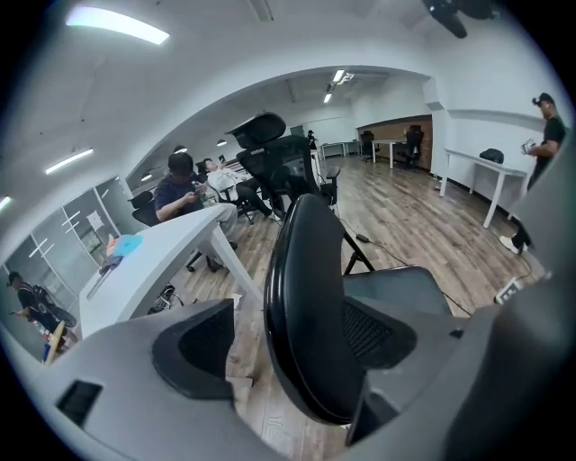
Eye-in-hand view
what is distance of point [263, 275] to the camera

1.17 m

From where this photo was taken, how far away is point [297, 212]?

0.21 m

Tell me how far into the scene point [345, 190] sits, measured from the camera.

2.36 m

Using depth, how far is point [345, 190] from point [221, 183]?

2.09 m

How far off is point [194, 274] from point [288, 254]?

1.73 m

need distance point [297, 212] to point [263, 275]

1.08 m

